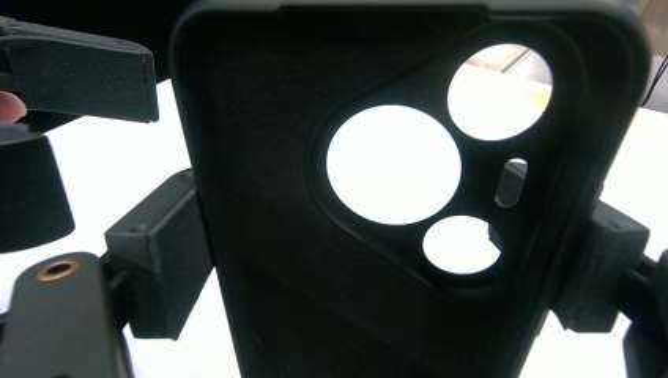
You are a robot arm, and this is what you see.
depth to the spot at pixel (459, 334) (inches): 3
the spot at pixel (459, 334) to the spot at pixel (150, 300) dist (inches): 3
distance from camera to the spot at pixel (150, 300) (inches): 3
